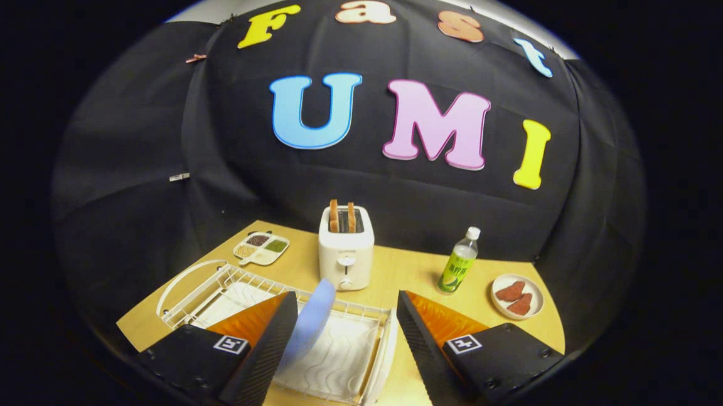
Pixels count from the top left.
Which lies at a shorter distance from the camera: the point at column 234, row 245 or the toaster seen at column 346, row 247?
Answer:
The toaster seen at column 346, row 247.
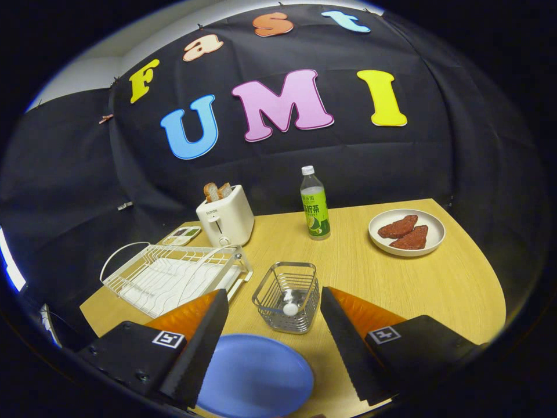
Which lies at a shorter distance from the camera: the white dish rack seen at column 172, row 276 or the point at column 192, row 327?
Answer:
The point at column 192, row 327.
